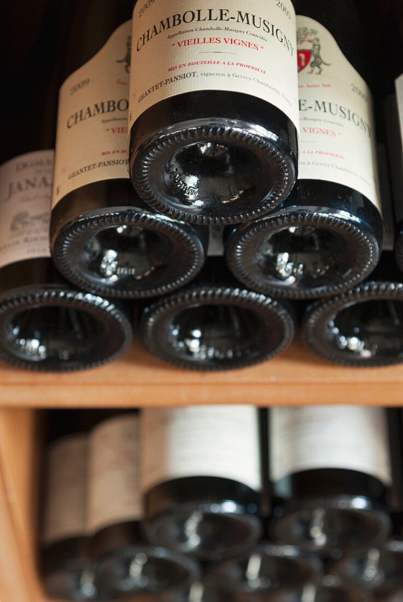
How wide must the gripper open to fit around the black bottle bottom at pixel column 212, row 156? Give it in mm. Best guess: 77 millimeters.
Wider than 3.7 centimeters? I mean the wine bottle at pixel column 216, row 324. Yes
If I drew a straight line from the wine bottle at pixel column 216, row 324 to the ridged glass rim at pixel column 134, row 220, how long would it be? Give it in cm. Best guess: 11.5 centimeters.
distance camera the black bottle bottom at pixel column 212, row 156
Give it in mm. That's 514 millimeters.
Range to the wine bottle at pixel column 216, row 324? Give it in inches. About 24.2 inches from the camera.
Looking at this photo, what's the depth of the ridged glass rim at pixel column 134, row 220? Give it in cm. Depth: 52.1 centimeters.
